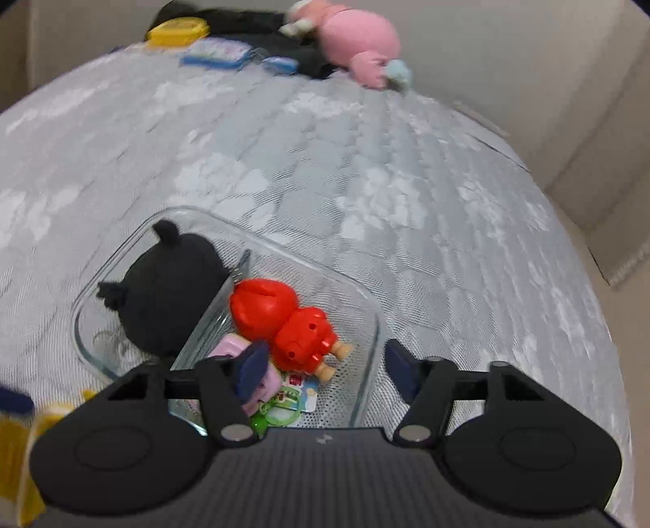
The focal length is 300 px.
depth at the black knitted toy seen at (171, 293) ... 16.7 cm
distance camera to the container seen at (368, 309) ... 28.3 cm
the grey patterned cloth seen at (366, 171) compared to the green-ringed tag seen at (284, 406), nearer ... The green-ringed tag
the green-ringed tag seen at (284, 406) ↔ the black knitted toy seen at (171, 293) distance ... 11.1 cm
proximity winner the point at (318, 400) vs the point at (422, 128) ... The point at (318, 400)
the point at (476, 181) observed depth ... 58.8 cm
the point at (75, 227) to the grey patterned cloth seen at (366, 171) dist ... 39.1 cm
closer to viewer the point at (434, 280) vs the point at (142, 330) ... The point at (142, 330)
